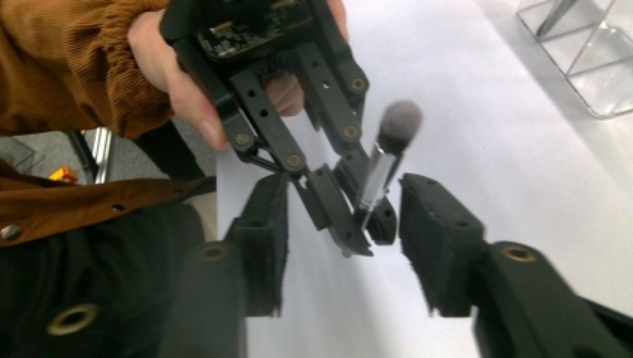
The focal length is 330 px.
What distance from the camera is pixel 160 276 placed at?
0.31 meters

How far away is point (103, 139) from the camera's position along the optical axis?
1.36 m

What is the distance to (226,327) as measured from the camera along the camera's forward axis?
5.0 cm

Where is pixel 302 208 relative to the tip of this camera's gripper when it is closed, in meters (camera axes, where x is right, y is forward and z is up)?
(-0.020, 0.148, -0.017)

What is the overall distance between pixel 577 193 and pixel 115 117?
328 mm

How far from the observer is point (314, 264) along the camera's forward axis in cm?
23.8

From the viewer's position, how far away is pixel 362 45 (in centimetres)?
32.1

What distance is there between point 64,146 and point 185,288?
1735 mm

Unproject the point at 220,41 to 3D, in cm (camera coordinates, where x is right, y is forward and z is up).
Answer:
(-4.0, 13.6, 5.8)

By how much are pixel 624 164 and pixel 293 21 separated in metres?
0.23

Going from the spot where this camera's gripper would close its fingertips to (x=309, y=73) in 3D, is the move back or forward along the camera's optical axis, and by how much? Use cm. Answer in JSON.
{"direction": "forward", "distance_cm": 2.8}

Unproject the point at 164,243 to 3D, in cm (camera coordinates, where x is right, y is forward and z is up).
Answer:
(-16.3, 35.0, -7.1)

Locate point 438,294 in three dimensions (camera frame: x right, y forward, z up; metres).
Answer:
(0.028, 0.075, -0.027)

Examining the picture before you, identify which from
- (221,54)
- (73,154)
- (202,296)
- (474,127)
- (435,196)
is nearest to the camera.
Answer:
(202,296)

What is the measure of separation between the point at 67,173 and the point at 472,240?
62.20 inches

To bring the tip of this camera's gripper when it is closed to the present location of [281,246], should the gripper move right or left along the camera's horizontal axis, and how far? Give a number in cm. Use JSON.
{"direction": "left", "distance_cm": 1.8}

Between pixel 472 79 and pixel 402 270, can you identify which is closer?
pixel 402 270

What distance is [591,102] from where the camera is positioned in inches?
9.23

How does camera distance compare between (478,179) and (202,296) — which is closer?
(202,296)

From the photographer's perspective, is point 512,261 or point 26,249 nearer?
point 512,261

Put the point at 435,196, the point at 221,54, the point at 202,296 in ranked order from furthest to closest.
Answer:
the point at 221,54 → the point at 435,196 → the point at 202,296

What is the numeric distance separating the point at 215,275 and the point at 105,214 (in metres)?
0.39

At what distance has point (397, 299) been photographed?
0.704 ft

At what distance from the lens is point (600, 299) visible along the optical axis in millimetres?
187

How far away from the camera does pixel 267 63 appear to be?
151 millimetres

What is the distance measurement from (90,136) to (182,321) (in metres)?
1.67

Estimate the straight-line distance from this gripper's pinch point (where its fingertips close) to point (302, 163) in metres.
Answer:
0.03
